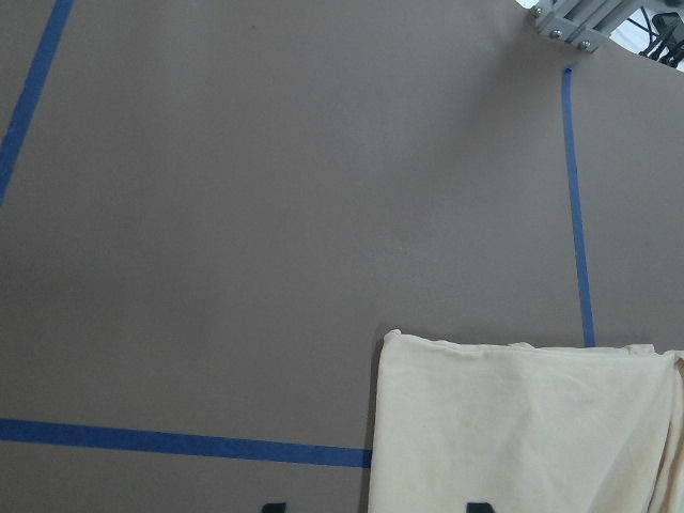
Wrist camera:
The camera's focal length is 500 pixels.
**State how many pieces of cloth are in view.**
There appears to be one piece of cloth.

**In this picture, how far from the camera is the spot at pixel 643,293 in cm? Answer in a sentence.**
In camera coordinates, the spot at pixel 643,293 has a depth of 40 cm.

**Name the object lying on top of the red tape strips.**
The tape strips are blue, not red; a pale cloth overlaps them.

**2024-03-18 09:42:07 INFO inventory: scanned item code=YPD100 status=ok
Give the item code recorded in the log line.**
The item code in the log line is YPD100.

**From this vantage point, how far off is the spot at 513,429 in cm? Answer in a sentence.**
The spot at 513,429 is at a depth of 32 cm.

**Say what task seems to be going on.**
Folding or handling cloth

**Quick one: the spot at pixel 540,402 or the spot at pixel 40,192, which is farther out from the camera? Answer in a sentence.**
Between the spot at pixel 40,192 and the spot at pixel 540,402, the one lying at greater depth is the spot at pixel 540,402.

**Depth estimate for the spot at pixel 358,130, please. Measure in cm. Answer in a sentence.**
Seen from the camera, the spot at pixel 358,130 lies at a depth of 36 cm.

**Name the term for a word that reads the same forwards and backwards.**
A palindrome

